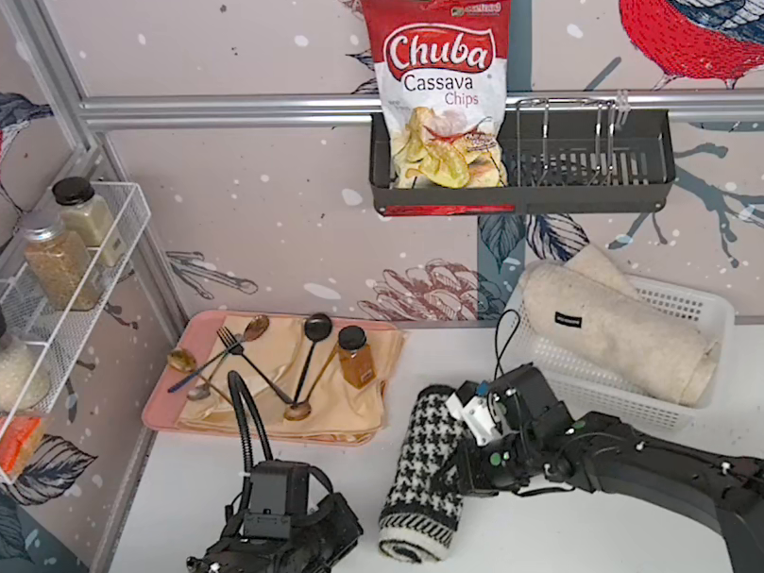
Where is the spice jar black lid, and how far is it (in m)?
(82, 213), 0.821 m
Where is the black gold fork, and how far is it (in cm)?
(228, 340), 120.2 cm
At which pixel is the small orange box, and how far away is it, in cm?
(9, 441), 66.9 cm
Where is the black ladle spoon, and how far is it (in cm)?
(318, 328), 121.6 cm
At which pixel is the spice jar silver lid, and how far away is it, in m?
(60, 262), 0.763 m
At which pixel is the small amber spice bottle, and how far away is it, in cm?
(357, 368), 109.9 cm
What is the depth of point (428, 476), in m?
0.898
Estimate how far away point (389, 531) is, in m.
0.850
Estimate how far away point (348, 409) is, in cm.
109.7
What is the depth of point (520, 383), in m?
0.764
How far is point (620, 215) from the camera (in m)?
1.149
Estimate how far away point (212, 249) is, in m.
1.171
